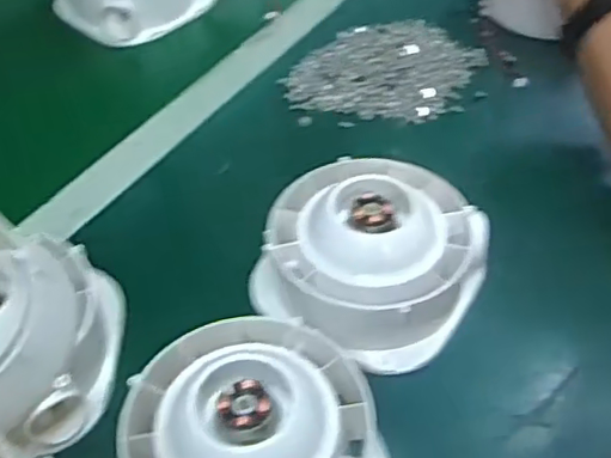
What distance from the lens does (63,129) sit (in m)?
1.09

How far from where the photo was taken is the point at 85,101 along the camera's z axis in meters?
1.10

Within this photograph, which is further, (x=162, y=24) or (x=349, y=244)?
(x=162, y=24)

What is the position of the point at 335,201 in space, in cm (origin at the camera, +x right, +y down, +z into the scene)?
(1.9, -1.7, 45.1)

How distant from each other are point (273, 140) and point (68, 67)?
0.59m

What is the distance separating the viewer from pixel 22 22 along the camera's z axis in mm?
982

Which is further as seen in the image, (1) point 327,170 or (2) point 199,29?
(2) point 199,29

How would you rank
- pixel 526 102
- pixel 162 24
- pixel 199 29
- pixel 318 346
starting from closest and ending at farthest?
pixel 318 346 → pixel 526 102 → pixel 162 24 → pixel 199 29

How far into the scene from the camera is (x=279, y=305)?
0.47 metres

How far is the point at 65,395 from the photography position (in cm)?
39.5

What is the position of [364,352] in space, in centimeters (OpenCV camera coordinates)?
(3.7, 7.7, 44.8)

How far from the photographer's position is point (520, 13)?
0.67 m

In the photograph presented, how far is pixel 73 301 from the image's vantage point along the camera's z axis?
1.346ft

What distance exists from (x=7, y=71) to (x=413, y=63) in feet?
2.04

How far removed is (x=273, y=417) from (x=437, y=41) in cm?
41.9

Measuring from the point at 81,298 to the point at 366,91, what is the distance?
31.0 cm

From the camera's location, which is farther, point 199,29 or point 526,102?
point 199,29

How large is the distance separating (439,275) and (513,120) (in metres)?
0.20

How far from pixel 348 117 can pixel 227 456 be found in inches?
13.11

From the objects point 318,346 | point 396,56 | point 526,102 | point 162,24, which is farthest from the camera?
point 162,24

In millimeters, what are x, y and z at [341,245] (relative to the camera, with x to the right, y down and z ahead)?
(22, 10, 444)

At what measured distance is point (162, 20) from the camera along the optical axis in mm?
715

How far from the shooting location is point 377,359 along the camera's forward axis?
445 millimetres
